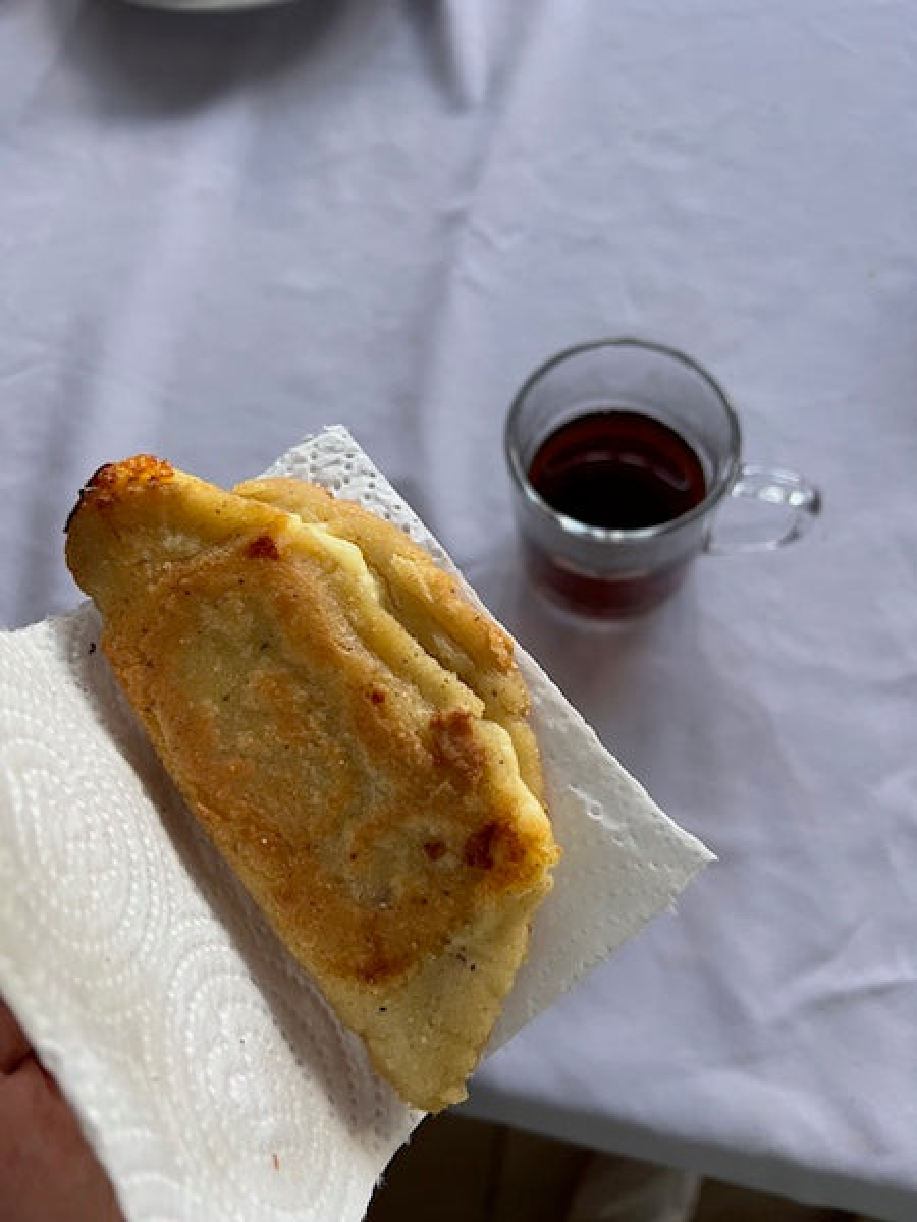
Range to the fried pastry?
approximately 47.0cm
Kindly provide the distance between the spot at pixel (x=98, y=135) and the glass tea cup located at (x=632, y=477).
approximately 20.5cm
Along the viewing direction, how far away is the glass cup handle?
approximately 56.9cm
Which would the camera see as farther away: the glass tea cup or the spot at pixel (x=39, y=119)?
the spot at pixel (x=39, y=119)
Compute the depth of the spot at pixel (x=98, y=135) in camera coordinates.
approximately 64.9cm
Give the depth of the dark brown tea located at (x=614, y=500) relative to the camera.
approximately 56.3cm
